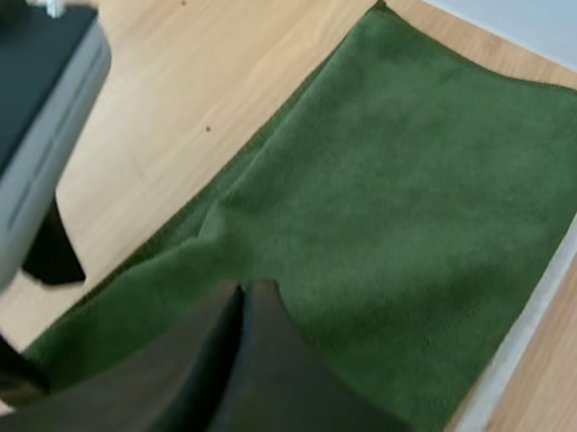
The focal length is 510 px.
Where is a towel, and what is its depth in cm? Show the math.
Pixel: (431, 187)
Edge pixels: (238, 154), (470, 388)
Span in pixels = sqrt((470 - 238)^2 + (388 - 154)^2) = 330 px
Actual span ≈ 19.7 cm
Distance from the camera = focal length * actual span / span in pixels = 510 * 19.7 / 330 = 30.4 cm
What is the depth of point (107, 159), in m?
0.35
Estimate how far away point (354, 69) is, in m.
0.36
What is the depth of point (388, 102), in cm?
34.8
